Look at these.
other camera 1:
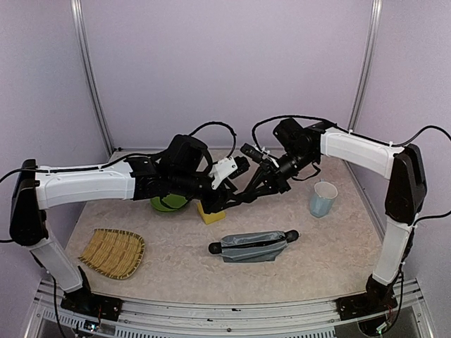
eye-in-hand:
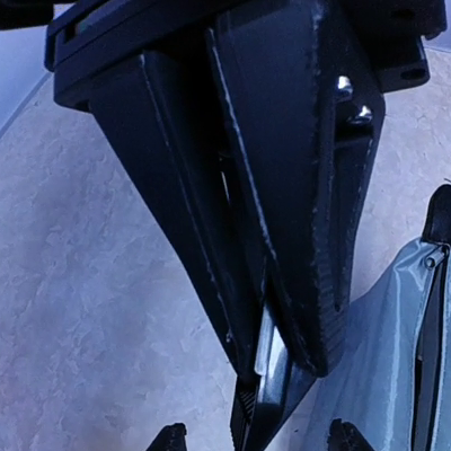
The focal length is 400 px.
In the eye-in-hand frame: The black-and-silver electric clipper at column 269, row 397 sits 0.7 inches from the gripper's fingertips.
